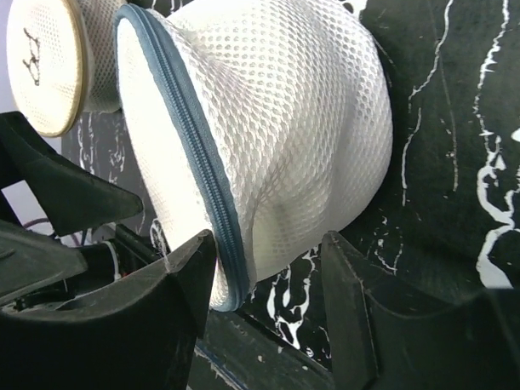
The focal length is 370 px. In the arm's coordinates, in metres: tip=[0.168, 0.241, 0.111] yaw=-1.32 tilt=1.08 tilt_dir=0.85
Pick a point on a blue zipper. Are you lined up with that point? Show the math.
Blue zipper: at (166, 63)
Spot straight below the gripper: (266, 239)
Gap right in the image ~ -0.004 m
Gap up in the image ~ 0.063 m
Image right, in the arm's axes = (cos(yaw), sin(yaw)) = (cos(-1.32), sin(-1.32)) = (0.248, -0.969)
Image up, in the arm's axes = (-sin(yaw), cos(yaw)) = (0.969, 0.248)
Move = gap right * image right + gap up * image up = -0.004 * (0.248, -0.969) + 0.063 * (0.969, 0.248) = (0.060, 0.019) m
New position = tip + move = (0.168, 0.241) + (0.060, 0.019) = (0.228, 0.260) m
Length of the move = sqrt(0.060**2 + 0.019**2) = 0.063 m
Lined up (within 0.02 m)? 0.063 >= 0.02, so no
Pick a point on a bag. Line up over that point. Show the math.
Bag: at (251, 80)
Spot straight below the gripper: (266, 239)
Gap right in the image ~ 0.001 m
Gap up in the image ~ 0.062 m
Image right, in the arm's axes = (cos(yaw), sin(yaw)) = (cos(-1.32), sin(-1.32)) = (0.248, -0.969)
Image up, in the arm's axes = (-sin(yaw), cos(yaw)) = (0.969, 0.248)
Move = gap right * image right + gap up * image up = 0.001 * (0.248, -0.969) + 0.062 * (0.969, 0.248) = (0.060, 0.014) m
New position = tip + move = (0.168, 0.241) + (0.060, 0.014) = (0.228, 0.255) m
Length of the move = sqrt(0.060**2 + 0.014**2) = 0.062 m
Already lined up (within 0.02 m)? 0.062 >= 0.02, so no
